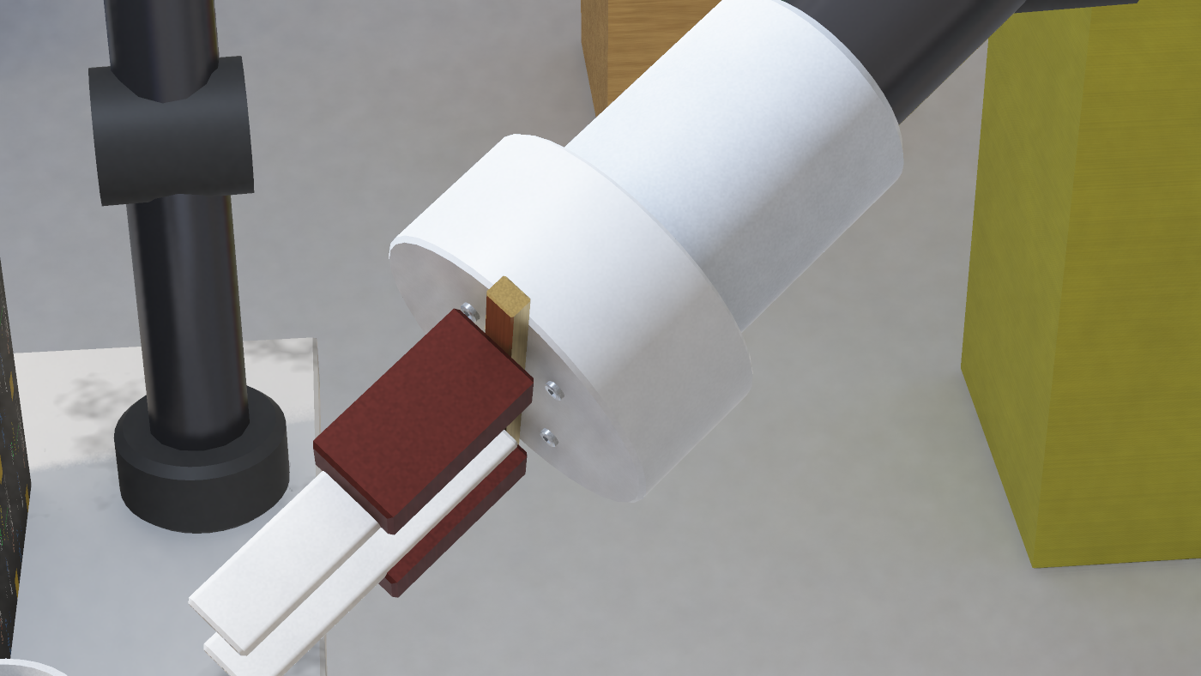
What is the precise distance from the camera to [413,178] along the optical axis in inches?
120.47

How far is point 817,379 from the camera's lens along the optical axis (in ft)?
9.00

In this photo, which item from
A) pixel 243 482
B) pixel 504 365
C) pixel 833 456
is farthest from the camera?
pixel 833 456

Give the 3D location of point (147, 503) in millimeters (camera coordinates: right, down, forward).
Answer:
(-191, 70, 1203)

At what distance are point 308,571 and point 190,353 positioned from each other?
0.57m

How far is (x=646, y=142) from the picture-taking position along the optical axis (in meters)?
0.65

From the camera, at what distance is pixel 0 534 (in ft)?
3.71

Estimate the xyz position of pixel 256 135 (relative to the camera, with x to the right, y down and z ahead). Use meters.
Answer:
(-0.379, -0.222, 3.138)

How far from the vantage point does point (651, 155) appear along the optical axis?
64.6cm

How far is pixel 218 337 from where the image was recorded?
1.17 metres

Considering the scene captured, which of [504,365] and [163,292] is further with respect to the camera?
[163,292]

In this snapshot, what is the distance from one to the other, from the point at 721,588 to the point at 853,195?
72.00 inches

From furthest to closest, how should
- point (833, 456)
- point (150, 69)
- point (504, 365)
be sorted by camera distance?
point (833, 456)
point (150, 69)
point (504, 365)

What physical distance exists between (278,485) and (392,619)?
1235 millimetres

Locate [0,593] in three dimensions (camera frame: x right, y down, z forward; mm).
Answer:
(-236, 100, 1120)

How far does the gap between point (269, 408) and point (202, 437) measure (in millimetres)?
40

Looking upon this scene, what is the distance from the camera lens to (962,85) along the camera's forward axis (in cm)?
323.4

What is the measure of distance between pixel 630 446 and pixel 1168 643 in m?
1.86

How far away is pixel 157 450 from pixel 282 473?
0.182ft

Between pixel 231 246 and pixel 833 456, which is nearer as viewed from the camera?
pixel 231 246

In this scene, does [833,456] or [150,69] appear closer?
[150,69]

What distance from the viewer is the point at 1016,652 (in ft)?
7.88

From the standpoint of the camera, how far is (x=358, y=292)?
2.87 meters
